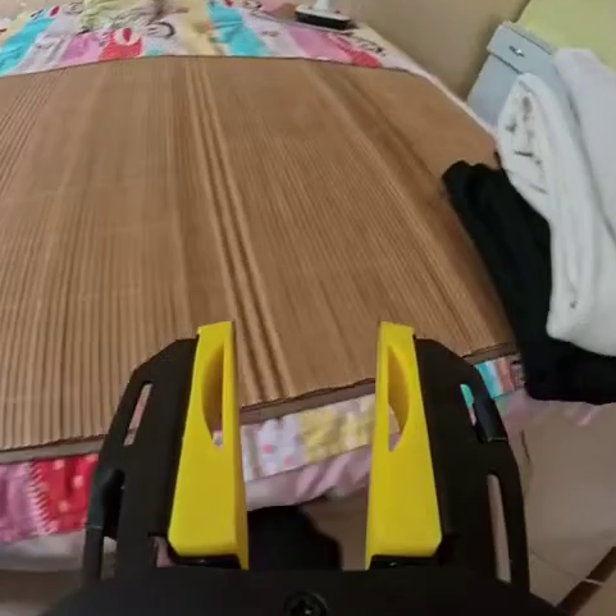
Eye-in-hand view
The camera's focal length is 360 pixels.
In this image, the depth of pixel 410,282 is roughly 43.0 cm.
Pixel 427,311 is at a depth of 40.8 cm.
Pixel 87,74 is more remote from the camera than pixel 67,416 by 36.6 cm.
